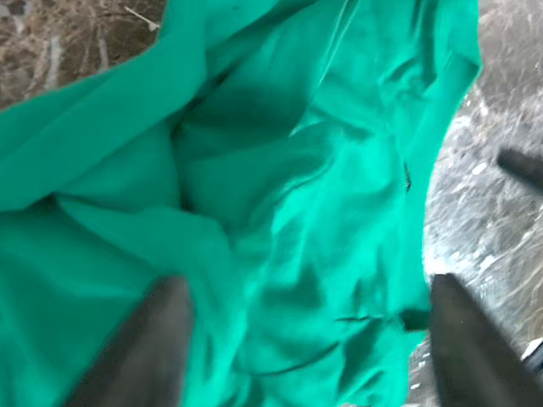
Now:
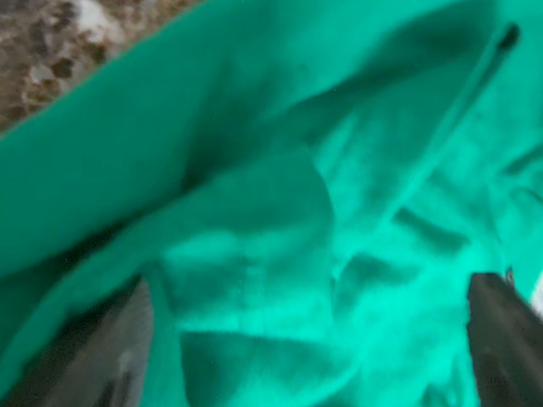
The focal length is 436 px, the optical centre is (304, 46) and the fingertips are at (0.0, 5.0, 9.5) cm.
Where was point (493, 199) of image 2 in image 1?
[384, 101]
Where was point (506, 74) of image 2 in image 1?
[377, 0]
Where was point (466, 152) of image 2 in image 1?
[357, 61]
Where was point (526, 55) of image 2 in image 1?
out of view
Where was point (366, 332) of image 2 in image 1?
[305, 220]
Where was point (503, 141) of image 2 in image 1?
[385, 55]
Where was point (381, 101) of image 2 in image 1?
[293, 21]
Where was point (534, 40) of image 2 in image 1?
out of view
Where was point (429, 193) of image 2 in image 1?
[335, 92]
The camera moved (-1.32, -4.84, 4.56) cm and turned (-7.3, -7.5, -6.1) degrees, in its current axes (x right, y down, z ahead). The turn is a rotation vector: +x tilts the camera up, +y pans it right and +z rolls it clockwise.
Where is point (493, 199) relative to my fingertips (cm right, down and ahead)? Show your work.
Match in image 1: (384, 101)
Lens distortion: small
Corrected for the turn = (384, 101) rotated by (7.3, 7.5, 6.1) degrees = (440, 58)
Disparity in y = 58 - 199 = -141 px
Pixels from centre = 58 - 46 = 12 px
Depth = (focal length * move down - pixels from centre * move ahead) / disparity = (436 * (-4.84) - 12 * 4.56) / (-141) = (-2110.24 - 54.72) / (-141) = -2164.96 / (-141) = 15.4 cm
Right of the camera: about 6.6 cm
Down from the camera: about 5.0 cm
From the fingertips = (right, down, depth) - fingertips = (6.6, 5.0, 15.4) - (0.0, 5.0, 9.5) = (6.6, 0.0, 5.9) cm
Between the fingers? no
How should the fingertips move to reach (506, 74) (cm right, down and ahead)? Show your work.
Match in image 1: (377, 0)
Lens distortion: small
Corrected for the turn = (377, 0) rotated by (7.3, 7.5, 6.1) degrees = (447, -48)
Disparity in y = -48 - 74 = -122 px
Pixels from centre = -48 - 46 = -94 px
Depth = (focal length * move down - pixels from centre * move ahead) / disparity = (436 * (-4.84) - (-94) * 4.56) / (-122) = (-2110.24 - (-428.64)) / (-122) = -1681.6 / (-122) = 13.8 cm
Right of the camera = (x - centre x) * depth / focal length = (506 - 304) * 13.8 / 436 = 6.4 cm
Down from the camera = (y - centre y) * depth / focal length = (74 - 46) * 13.8 / 436 = 0.9 cm
From the fingertips = (right, down, depth) - fingertips = (6.4, 0.9, 13.8) - (0.0, 5.0, 9.5) = (6.4, -4.1, 4.3) cm
Between the fingers? no
